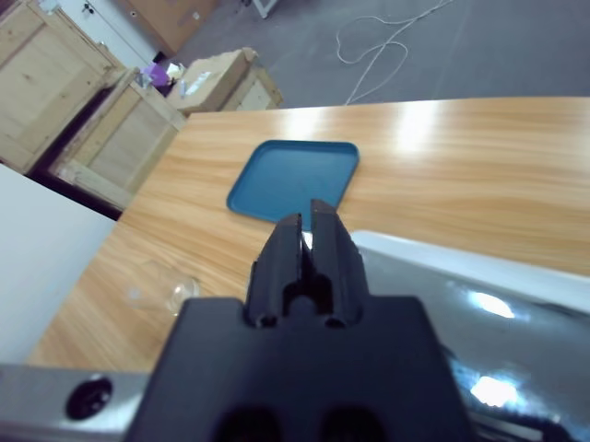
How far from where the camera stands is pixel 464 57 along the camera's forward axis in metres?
1.362

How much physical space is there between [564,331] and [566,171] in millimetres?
172

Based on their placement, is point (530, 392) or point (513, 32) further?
point (513, 32)

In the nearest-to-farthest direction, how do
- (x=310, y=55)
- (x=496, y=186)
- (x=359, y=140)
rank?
1. (x=496, y=186)
2. (x=359, y=140)
3. (x=310, y=55)

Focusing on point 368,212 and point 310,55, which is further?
point 310,55

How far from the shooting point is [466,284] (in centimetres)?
26.7

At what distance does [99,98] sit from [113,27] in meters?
3.514

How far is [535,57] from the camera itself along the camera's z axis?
1.188 meters

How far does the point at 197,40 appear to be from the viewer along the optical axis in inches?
126.47

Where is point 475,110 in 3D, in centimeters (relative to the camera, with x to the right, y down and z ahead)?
(22.9, -16.4, 36.2)

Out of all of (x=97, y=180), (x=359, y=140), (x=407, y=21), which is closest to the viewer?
(x=359, y=140)

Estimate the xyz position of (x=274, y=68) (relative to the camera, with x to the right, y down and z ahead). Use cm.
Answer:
(-22.3, -129.5, 213.3)

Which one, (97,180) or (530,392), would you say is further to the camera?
(97,180)

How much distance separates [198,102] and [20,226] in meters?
0.688

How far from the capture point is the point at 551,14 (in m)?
1.244

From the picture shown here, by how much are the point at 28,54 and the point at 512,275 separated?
108.0 centimetres

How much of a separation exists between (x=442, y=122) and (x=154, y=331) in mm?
544

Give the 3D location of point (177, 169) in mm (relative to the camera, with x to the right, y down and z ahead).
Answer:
(-292, -150, 637)

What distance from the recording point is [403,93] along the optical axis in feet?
4.712

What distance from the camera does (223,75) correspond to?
3.494ft

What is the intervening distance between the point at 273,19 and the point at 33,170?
2.608m

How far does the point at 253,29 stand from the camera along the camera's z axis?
2.634 metres

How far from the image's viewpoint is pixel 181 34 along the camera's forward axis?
3435 mm
